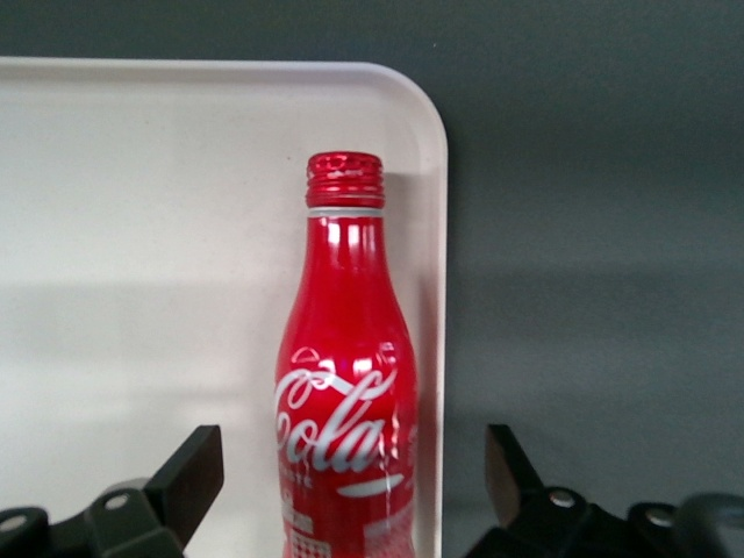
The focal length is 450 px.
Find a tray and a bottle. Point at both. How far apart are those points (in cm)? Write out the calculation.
Tray: at (154, 209), depth ≈ 18.6 cm
Bottle: at (344, 392), depth ≈ 14.4 cm
Difference in the image plane ≈ 10.5 cm
Depth difference = 18.6 - 14.4 = 4.2 cm
Total distance = sqrt(difference in the image plane^2 + depth difference^2) = sqrt(10.5^2 + 4.2^2) = 11.3 cm
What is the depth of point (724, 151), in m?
0.19
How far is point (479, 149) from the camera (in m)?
0.19
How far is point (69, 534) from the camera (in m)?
0.10
